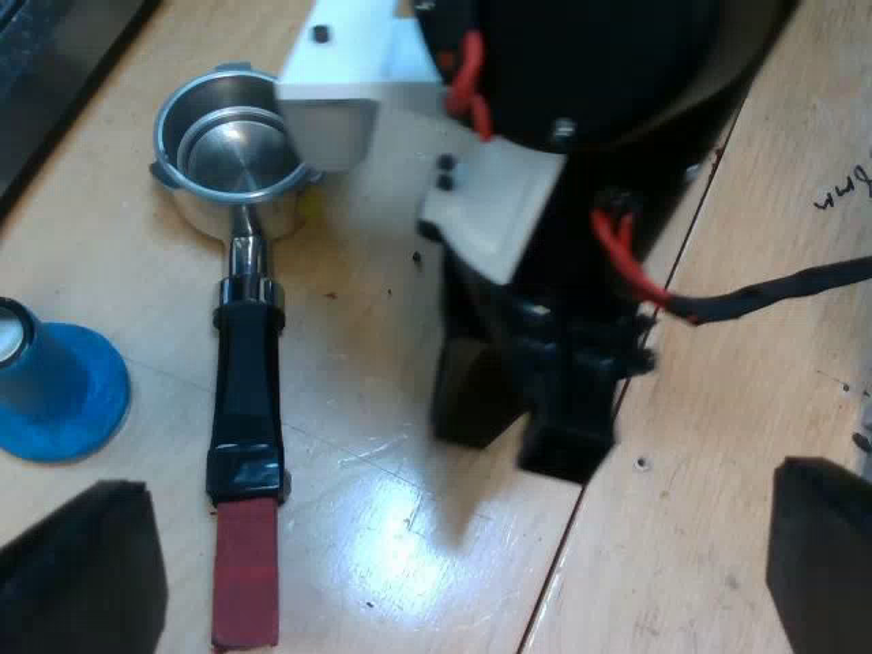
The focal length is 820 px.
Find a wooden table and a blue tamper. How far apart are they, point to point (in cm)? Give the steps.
Wooden table: at (368, 544), depth ~ 30.2 cm
Blue tamper: at (55, 388), depth ~ 26.6 cm
Difference across the image ~ 11.3 cm
Depth difference = 30.2 - 26.6 = 3.6 cm
Total distance = sqrt(difference across the image**2 + depth difference**2) = sqrt(11.3**2 + 3.6**2) = 11.9 cm
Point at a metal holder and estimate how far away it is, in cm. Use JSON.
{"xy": [235, 150], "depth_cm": 32.5}
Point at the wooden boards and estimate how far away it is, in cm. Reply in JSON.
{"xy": [639, 436], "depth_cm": 33.0}
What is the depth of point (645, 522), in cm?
31.9
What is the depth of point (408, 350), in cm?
32.9
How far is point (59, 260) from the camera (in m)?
0.319
